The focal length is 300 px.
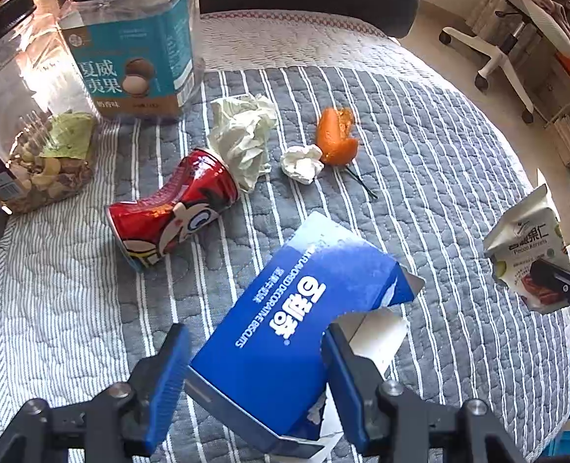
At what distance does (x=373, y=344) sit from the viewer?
0.393 feet

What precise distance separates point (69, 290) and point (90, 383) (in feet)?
0.229

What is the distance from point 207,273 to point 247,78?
205 millimetres

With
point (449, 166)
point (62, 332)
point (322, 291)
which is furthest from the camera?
point (449, 166)

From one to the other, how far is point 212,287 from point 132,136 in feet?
0.507

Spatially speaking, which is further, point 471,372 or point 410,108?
point 410,108

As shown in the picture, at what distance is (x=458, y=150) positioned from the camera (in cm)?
32.0

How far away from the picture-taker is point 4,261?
0.536 feet

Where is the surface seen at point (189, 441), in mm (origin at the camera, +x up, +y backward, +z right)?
(-138, -156, -60)

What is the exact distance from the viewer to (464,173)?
30.7 cm

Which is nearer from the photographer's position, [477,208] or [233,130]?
[233,130]

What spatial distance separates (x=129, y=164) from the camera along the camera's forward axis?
225mm

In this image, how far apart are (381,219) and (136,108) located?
0.233 meters

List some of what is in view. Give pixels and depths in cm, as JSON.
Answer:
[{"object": "crumpled paper wad", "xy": [242, 136], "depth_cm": 17.4}, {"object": "orange peel", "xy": [337, 136], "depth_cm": 25.7}, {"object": "crushed red can", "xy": [168, 212], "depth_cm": 16.3}, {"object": "small white paper ball", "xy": [302, 163], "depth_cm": 24.1}, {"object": "torn blue biscuit box", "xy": [297, 320], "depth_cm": 11.2}]

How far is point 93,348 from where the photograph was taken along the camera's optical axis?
0.165 meters

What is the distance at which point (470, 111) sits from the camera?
0.356 meters

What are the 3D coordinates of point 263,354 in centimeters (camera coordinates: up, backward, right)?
(-4.5, -10.5, -0.7)

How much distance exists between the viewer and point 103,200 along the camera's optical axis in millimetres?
207
